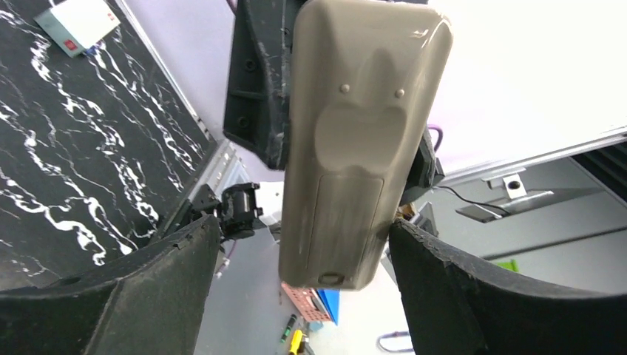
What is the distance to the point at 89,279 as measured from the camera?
0.244ft

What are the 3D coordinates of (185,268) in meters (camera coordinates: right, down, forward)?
(-0.041, 0.030, 0.108)

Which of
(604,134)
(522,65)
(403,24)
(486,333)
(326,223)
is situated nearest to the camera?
(486,333)

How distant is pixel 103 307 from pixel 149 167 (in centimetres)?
52.4

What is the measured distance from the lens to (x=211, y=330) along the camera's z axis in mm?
554

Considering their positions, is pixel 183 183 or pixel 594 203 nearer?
pixel 183 183

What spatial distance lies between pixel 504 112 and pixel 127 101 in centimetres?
78.1

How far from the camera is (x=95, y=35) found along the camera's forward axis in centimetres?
46.3

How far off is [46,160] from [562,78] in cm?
92.7

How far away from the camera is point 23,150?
35.6 centimetres

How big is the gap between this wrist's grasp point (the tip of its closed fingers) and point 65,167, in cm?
39.1

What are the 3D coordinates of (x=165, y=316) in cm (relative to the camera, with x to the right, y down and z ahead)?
(-4.2, 3.9, 9.2)

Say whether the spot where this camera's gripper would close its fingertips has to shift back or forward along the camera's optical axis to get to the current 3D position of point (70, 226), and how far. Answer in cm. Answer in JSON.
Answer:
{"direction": "forward", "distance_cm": 23.0}

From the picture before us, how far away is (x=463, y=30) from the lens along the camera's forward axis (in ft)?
2.060

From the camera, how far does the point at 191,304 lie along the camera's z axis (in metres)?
0.113

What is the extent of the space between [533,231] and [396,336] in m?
1.576

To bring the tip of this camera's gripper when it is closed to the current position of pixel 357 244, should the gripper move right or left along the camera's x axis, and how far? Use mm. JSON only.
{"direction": "right", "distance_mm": 22}

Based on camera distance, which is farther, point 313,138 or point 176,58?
point 176,58

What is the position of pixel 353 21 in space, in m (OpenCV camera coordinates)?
(0.013, -0.044, 0.089)

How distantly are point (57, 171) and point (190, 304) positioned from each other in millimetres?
385

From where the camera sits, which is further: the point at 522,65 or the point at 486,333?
the point at 522,65

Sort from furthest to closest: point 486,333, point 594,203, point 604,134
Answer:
point 594,203 → point 604,134 → point 486,333

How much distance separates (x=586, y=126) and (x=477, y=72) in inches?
12.48

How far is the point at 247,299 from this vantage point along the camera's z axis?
27.27 inches

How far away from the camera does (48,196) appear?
367 millimetres

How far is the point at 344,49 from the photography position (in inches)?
3.57

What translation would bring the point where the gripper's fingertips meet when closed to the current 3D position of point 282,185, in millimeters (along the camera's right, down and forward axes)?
(-41, -10, 392)
